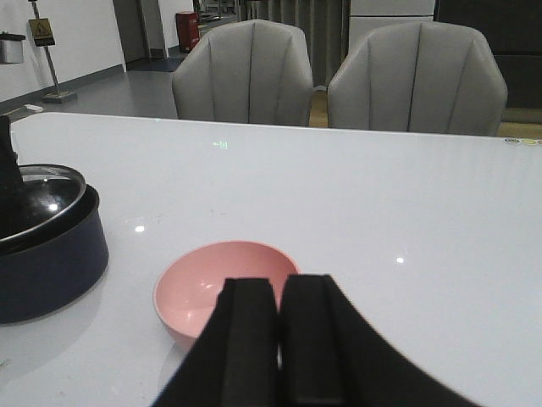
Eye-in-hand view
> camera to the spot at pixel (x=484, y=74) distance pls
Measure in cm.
110.6 centimetres, roughly.
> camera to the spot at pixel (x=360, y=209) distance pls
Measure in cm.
About 60.9 centimetres.
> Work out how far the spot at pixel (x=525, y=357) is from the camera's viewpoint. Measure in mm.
Its depth is about 369 millimetres.
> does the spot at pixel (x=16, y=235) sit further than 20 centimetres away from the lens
yes
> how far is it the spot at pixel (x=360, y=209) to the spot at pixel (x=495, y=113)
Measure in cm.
I get 69.8 centimetres.
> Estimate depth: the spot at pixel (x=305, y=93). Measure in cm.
Its depth is about 126.2 centimetres.
